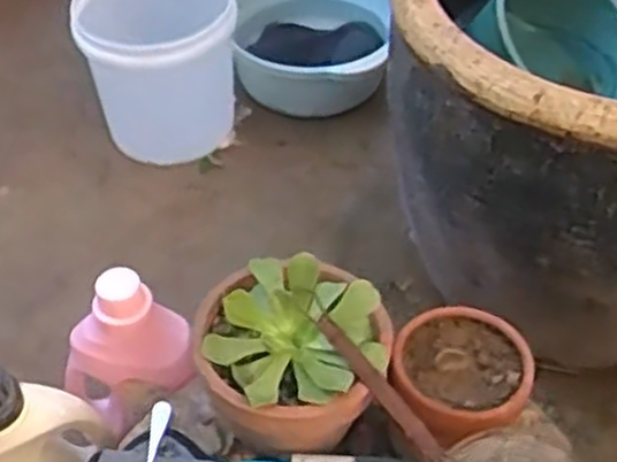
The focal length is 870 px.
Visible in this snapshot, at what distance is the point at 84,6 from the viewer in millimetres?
1336

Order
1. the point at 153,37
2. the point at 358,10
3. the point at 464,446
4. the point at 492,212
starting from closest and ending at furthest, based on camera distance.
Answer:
the point at 464,446, the point at 492,212, the point at 153,37, the point at 358,10

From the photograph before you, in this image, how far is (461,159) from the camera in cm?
91.9

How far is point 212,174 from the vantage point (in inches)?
57.56

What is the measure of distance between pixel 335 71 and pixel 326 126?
109 millimetres

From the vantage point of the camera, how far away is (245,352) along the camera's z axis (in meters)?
0.806

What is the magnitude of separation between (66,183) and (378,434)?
79.4 centimetres

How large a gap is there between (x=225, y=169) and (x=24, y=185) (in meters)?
0.336

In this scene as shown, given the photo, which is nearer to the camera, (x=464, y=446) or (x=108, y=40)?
(x=464, y=446)

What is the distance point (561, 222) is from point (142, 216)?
2.426 feet

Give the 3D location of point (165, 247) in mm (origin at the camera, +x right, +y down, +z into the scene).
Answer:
(-226, 26, 1364)

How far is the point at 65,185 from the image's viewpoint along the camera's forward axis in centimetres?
143.3

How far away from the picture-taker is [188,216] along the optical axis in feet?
4.655

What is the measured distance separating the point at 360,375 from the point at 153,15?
78.7 cm

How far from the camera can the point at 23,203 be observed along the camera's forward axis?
1.409 meters

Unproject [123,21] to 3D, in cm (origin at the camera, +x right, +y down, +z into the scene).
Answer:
(-28.0, -31.8, 131.7)

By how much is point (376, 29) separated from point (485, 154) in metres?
0.795

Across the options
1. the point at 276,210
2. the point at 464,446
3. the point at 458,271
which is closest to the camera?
the point at 464,446

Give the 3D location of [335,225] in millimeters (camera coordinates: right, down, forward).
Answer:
(42, -8, 1386)

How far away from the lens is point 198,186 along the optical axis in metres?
1.452

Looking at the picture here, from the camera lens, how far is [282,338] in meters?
0.802

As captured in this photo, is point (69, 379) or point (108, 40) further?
point (108, 40)

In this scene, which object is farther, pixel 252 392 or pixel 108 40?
pixel 108 40
